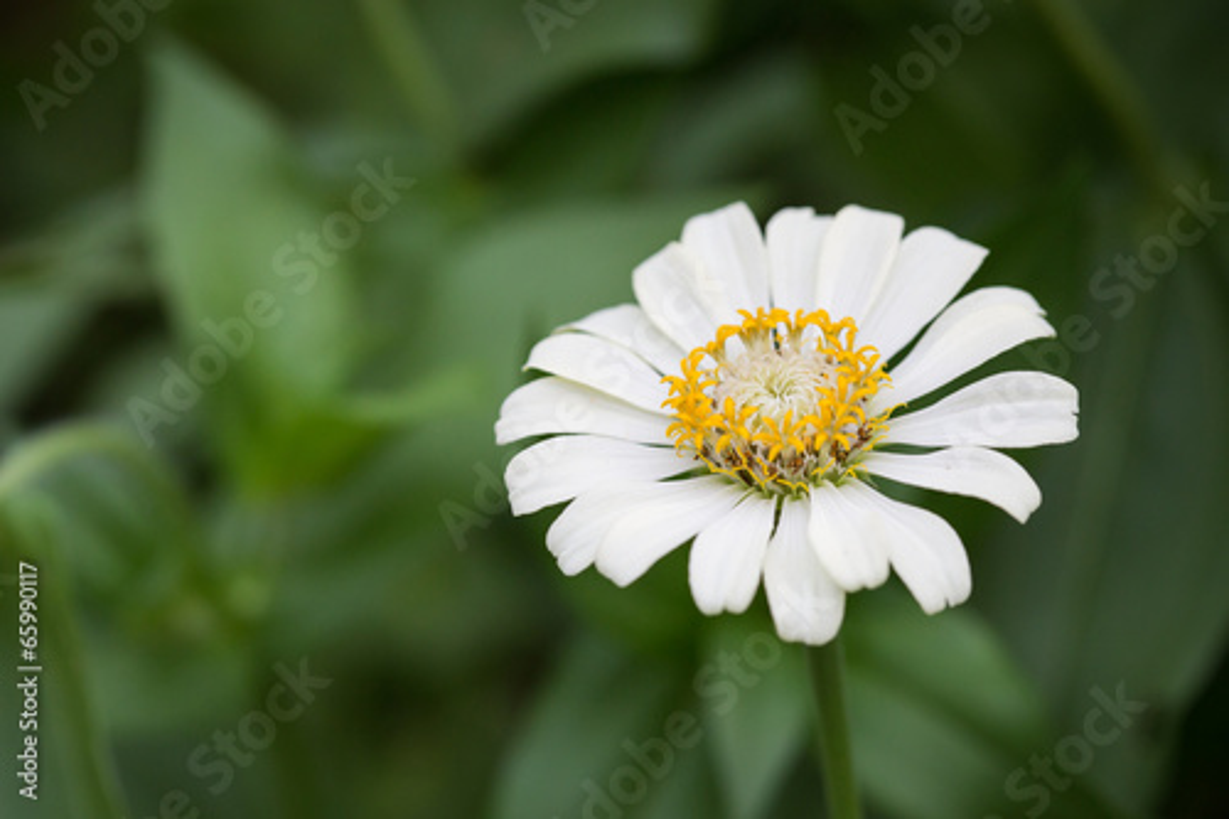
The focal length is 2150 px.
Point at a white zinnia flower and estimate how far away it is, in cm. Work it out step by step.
Position in the image: (782, 411)
Edge pixels: (512, 461), (1072, 387)
Apparent size = sqrt((1072 - 512)^2 + (461 - 387)^2) = 565 px
True size ≈ 5.7 cm
Depth = focal length * true size / apparent size = 2150 * 5.7 / 565 = 21.7 cm
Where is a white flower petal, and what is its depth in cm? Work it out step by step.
Position in the image: (996, 414)
Edge pixels: (888, 429), (1077, 402)
Apparent size = sqrt((1077 - 888)^2 + (429 - 402)^2) = 191 px
True size ≈ 1.9 cm
Depth = focal length * true size / apparent size = 2150 * 1.9 / 191 = 21.4 cm
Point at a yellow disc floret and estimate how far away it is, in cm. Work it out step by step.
Position in the image: (777, 399)
Edge pixels: (674, 414), (886, 379)
Apparent size = sqrt((886 - 674)^2 + (414 - 379)^2) = 215 px
True size ≈ 2.2 cm
Depth = focal length * true size / apparent size = 2150 * 2.2 / 215 = 22.0 cm
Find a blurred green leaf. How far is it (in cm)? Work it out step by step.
Position in the image: (244, 264)
Edge pixels: (180, 47), (298, 466)
Apparent size = sqrt((298 - 180)^2 + (466 - 47)^2) = 435 px
True size ≈ 6.6 cm
Depth = focal length * true size / apparent size = 2150 * 6.6 / 435 = 32.6 cm
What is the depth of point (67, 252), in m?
0.374
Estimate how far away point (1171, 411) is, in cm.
31.5
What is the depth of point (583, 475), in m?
0.209
